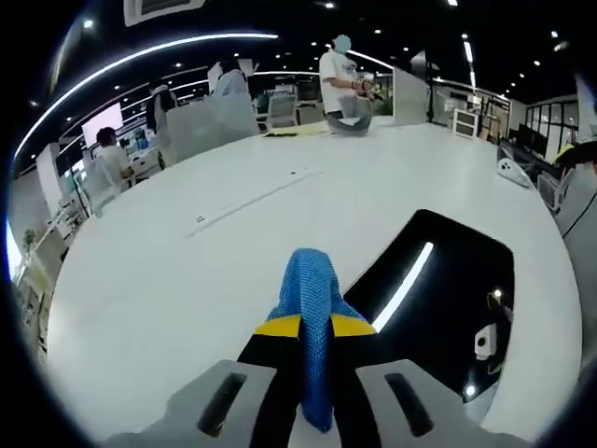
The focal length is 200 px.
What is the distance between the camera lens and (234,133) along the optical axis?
2.790 ft

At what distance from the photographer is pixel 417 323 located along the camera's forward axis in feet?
0.395

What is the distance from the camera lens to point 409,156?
456mm

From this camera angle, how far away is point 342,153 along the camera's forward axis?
476 mm

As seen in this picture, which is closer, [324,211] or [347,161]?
[324,211]

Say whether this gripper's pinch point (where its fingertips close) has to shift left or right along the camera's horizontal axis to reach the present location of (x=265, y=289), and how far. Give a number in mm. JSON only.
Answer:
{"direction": "left", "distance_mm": 37}

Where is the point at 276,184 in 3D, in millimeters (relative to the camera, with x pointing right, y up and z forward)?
(-59, 79, 343)

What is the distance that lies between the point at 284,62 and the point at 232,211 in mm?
6488

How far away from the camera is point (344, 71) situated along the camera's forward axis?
1154mm

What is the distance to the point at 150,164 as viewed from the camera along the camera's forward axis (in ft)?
5.367

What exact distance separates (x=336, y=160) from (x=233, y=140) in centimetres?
67.2

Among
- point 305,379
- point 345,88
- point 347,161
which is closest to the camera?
point 305,379

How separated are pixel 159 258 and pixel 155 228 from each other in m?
0.100

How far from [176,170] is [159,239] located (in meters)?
0.461

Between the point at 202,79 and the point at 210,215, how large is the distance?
6673 millimetres

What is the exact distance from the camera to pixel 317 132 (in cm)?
75.9

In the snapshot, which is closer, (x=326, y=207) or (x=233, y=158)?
(x=326, y=207)

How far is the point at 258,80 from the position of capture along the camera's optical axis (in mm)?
3084

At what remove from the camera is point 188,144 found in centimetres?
72.9

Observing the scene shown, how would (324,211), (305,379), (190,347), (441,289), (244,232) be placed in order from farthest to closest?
(324,211), (244,232), (441,289), (190,347), (305,379)

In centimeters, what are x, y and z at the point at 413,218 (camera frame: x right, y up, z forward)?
(13.2, 1.2, 22.5)

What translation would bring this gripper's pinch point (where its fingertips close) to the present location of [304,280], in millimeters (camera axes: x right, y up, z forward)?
(-1, 16, 2)

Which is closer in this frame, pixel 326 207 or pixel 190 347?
pixel 190 347

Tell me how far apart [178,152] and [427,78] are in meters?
2.171

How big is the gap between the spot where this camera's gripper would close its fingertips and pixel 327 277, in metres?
0.023

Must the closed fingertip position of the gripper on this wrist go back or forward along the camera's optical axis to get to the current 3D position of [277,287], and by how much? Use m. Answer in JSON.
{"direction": "forward", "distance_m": 0.044}

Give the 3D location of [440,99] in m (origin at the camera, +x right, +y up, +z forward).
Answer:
(4.141, 4.072, 4.175)
